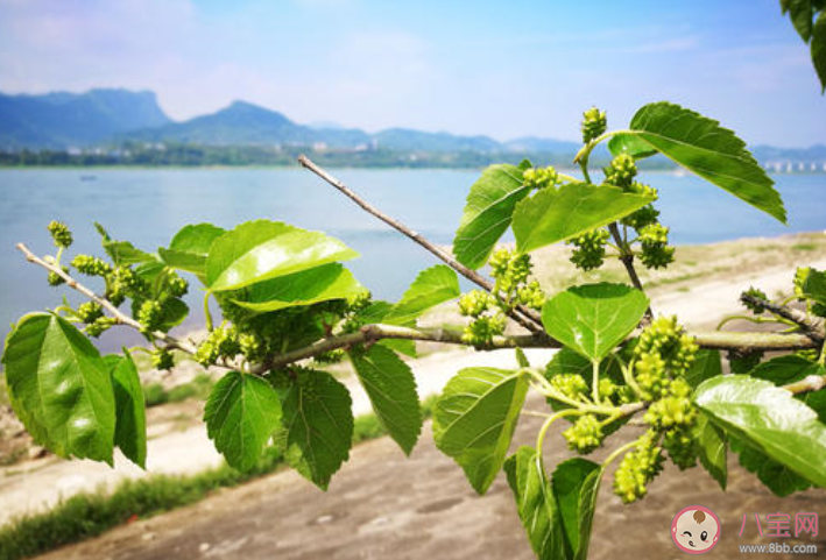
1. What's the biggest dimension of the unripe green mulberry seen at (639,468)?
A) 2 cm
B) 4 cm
A
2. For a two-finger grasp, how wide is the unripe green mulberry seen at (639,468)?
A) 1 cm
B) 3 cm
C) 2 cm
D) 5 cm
A
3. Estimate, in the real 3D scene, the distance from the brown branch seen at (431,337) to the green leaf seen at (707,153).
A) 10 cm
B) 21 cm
A
